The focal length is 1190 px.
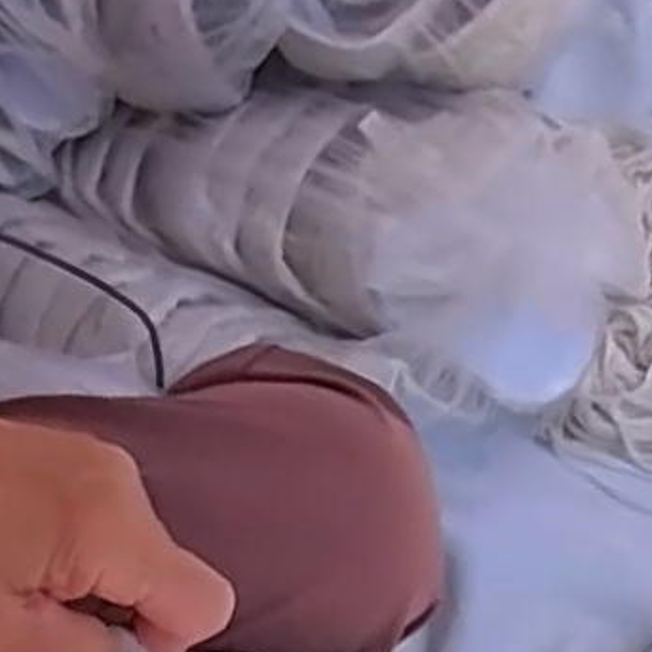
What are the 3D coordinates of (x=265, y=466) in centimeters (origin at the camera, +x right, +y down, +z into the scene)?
(-2.0, 4.7, 39.4)

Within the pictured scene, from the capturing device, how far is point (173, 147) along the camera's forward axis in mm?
838

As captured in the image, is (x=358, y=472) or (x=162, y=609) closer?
(x=162, y=609)

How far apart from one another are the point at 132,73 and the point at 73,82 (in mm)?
43

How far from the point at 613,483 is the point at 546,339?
168 mm

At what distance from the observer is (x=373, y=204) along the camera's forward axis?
2.603ft

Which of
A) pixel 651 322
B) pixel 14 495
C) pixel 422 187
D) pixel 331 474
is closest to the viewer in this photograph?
pixel 14 495

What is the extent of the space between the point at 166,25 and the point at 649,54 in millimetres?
577

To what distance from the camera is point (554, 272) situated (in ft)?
2.508

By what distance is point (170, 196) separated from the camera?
830 mm

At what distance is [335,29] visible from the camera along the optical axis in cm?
82.4

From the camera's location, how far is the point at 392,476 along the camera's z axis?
0.413 meters

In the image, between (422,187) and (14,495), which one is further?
(422,187)

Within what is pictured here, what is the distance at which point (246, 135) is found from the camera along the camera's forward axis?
0.848m

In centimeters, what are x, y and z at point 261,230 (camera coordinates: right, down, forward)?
(-4.4, -6.3, 79.4)

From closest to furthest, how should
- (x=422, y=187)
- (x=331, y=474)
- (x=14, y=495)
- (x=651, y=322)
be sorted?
(x=14, y=495) → (x=331, y=474) → (x=422, y=187) → (x=651, y=322)

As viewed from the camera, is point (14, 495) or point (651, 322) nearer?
point (14, 495)

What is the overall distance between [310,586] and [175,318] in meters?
0.393

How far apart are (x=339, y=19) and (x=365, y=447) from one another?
489 mm

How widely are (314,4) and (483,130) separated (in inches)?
5.70

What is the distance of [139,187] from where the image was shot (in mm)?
856

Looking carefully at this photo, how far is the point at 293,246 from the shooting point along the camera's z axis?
0.803 m

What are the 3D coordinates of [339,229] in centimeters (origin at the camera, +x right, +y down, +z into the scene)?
(0.7, -6.4, 79.7)
